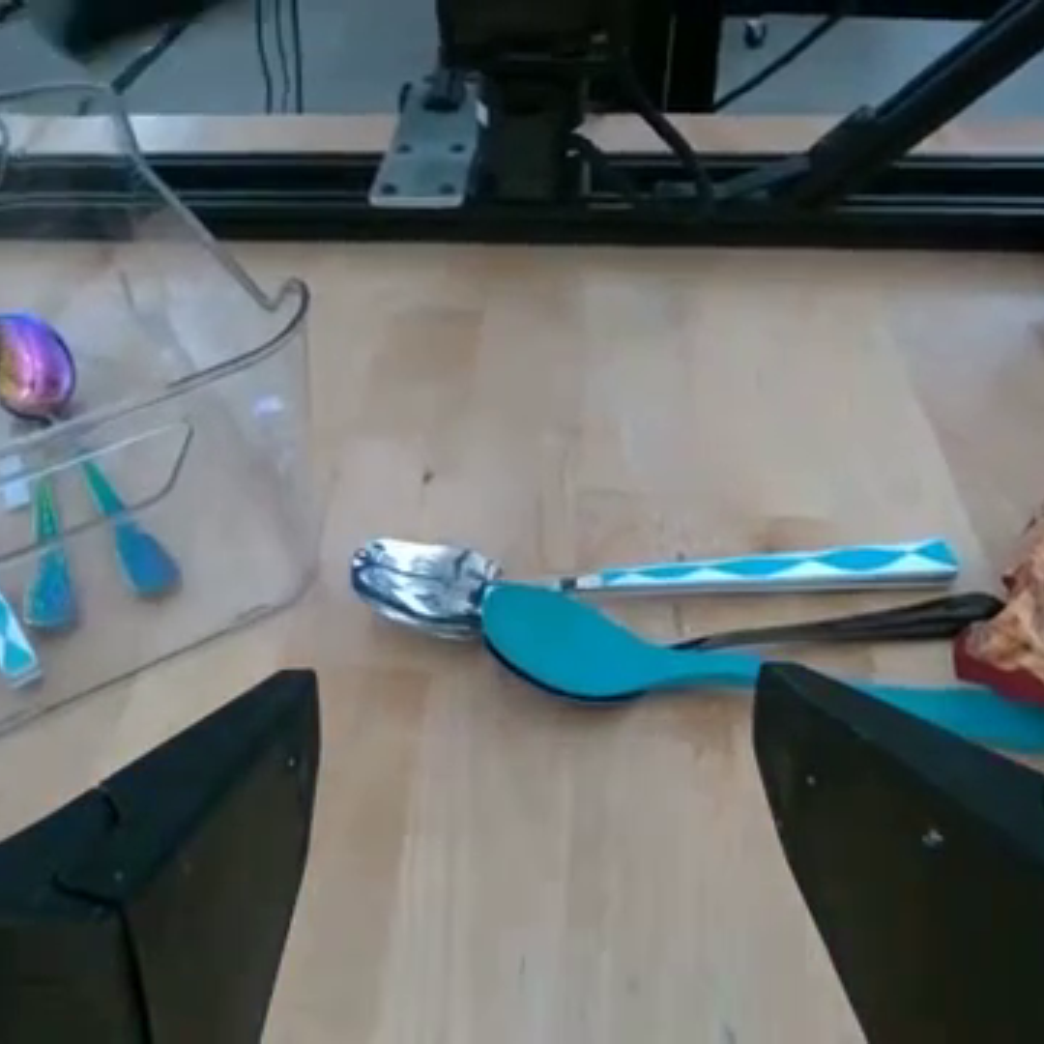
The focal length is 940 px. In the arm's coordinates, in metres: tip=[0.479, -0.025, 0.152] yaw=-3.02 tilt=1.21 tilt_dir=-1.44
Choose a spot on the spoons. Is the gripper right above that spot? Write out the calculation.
Spoons: pixel (761, 572)
Spot straight below the gripper: below the image
Offset right in the image ≈ 0.089 m
Offset up in the image ≈ 0.155 m
Image right, in the arm's axes = (cos(yaw), sin(yaw)) = (cos(-3.02), sin(-3.02)) = (-0.993, -0.121)
Image up, in the arm's axes = (-sin(yaw), cos(yaw)) = (0.121, -0.993)
Move = offset right × image right + offset up × image up = 0.089 × (-0.993, -0.121) + 0.155 × (0.121, -0.993) = (-0.070, -0.165) m
Goal = tip + move = (0.479, -0.025) + (-0.070, -0.165) = (0.409, -0.190) m
Length of the move = √((-0.070)² + (-0.165)²) = 0.179 m
Lined up (within 0.02 m)? 0.179 ≥ 0.02, so no
